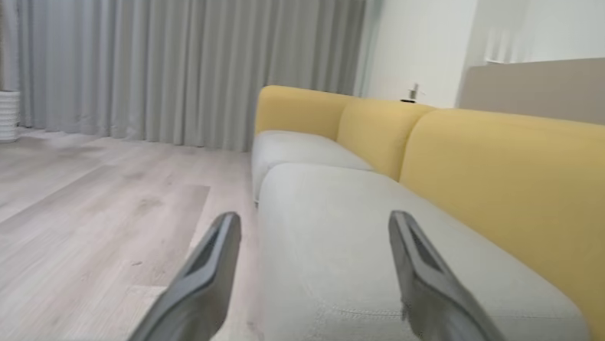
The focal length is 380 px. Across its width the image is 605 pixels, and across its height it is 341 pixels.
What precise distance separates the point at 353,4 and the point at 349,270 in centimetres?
344.6

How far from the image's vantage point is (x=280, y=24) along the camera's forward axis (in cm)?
353.2

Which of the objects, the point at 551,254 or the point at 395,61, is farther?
the point at 395,61

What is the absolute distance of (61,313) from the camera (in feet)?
3.192

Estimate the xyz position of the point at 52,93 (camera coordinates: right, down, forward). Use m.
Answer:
(-2.196, -0.679, 3.343)

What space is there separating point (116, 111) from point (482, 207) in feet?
10.886

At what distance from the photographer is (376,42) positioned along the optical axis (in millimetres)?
3240

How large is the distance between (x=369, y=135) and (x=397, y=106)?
26.1cm

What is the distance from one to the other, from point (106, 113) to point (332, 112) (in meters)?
2.092

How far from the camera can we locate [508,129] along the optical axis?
1073 mm

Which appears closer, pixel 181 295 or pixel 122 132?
pixel 181 295

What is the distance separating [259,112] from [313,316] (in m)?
2.450

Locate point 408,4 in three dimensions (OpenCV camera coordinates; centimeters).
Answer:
(73.0, -114.5, 262.2)

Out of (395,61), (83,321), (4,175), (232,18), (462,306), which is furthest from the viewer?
(232,18)

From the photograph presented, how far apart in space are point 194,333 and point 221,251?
21 millimetres

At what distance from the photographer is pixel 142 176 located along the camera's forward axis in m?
2.358

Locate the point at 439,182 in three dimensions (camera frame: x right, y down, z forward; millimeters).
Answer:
(497, 45, 1347)

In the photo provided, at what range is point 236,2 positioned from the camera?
3.434m

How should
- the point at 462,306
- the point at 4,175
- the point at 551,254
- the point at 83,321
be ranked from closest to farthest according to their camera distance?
the point at 462,306
the point at 551,254
the point at 83,321
the point at 4,175

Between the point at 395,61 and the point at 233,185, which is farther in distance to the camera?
the point at 395,61

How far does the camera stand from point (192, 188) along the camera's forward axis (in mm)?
2273

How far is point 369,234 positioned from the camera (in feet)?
2.677

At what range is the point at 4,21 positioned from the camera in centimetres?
297.1
